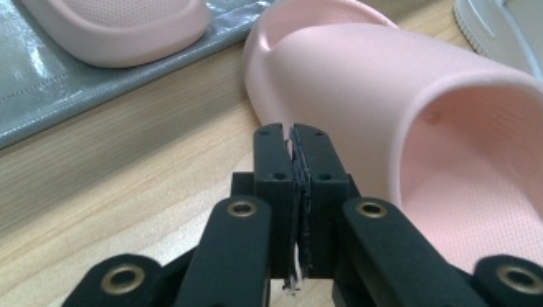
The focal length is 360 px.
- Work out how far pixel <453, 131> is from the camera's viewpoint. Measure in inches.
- 7.2 inches
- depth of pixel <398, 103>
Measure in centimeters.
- 11.6 centimeters
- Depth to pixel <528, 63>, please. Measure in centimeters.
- 21.5 centimeters
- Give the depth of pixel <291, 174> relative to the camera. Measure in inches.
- 3.3 inches
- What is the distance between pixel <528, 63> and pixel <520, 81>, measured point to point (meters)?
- 0.117 meters
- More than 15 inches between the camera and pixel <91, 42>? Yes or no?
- no
